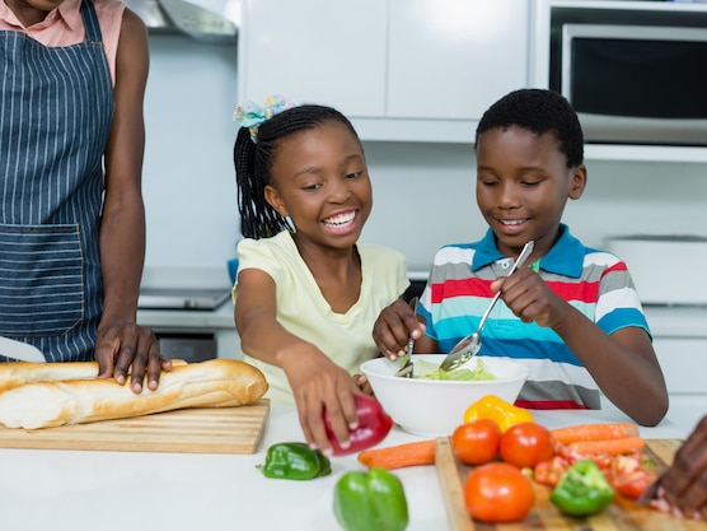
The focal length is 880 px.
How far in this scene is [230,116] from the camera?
2.90m

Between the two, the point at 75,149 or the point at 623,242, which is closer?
the point at 75,149

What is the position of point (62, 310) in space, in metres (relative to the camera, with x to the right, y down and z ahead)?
(-0.50, 0.08, 1.51)

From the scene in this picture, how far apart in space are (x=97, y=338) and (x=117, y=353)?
0.66 ft

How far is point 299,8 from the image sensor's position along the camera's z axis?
8.31 ft

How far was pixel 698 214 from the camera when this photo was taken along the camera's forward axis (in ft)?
9.50

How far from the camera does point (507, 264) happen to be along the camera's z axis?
1532 millimetres

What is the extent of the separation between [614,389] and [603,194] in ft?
5.76

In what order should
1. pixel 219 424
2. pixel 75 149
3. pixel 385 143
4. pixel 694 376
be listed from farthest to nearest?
pixel 385 143
pixel 694 376
pixel 75 149
pixel 219 424

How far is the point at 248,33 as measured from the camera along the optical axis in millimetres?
2534

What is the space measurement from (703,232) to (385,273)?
168 cm

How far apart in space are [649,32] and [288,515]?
199 centimetres

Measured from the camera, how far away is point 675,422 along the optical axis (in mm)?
2376

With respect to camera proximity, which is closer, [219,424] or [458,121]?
[219,424]

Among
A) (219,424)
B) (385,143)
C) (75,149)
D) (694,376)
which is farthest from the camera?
(385,143)

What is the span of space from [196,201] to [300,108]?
4.65ft

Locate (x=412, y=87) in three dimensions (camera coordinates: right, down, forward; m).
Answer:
(0.17, -0.52, 2.57)

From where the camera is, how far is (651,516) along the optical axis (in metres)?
0.79

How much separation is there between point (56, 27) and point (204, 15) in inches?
41.3

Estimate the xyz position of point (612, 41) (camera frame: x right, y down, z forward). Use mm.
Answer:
(711, -615, 2420)

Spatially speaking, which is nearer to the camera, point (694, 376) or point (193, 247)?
point (694, 376)

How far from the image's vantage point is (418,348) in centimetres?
153

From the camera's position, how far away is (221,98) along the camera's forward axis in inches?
114
